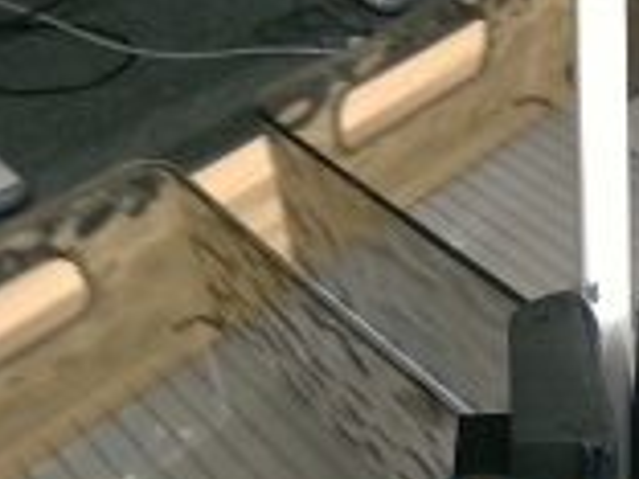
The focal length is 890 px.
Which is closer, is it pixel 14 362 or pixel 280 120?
pixel 14 362

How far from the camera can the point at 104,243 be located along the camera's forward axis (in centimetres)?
29.8

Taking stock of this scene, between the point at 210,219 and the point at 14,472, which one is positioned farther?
the point at 14,472

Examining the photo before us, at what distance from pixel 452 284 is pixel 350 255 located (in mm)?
57

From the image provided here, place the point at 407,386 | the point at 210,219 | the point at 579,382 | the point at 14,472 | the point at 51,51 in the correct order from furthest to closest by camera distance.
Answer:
the point at 51,51 → the point at 14,472 → the point at 210,219 → the point at 407,386 → the point at 579,382

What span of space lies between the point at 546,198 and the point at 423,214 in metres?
0.05

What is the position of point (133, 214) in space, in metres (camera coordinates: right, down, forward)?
(-0.055, -0.007, 0.299)

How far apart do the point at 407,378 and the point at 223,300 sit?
0.11 metres

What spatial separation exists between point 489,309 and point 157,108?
4.401 feet

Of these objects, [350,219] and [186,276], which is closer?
[350,219]

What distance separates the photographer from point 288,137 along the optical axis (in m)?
0.30

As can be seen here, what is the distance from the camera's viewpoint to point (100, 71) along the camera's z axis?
1.62 meters

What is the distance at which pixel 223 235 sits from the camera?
0.942ft

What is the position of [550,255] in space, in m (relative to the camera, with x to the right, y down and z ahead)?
(0.093, 0.006, 0.353)

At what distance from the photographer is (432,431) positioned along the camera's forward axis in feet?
0.78

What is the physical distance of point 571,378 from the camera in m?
0.09

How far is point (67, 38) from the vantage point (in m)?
1.69

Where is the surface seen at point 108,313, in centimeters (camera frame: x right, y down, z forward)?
(-6.7, 2.5, 31.5)

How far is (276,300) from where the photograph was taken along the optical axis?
0.28m

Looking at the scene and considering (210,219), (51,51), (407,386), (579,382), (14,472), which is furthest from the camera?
(51,51)

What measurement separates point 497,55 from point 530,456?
0.33 m

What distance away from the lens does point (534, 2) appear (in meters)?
0.38

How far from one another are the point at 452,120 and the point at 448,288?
0.419 feet
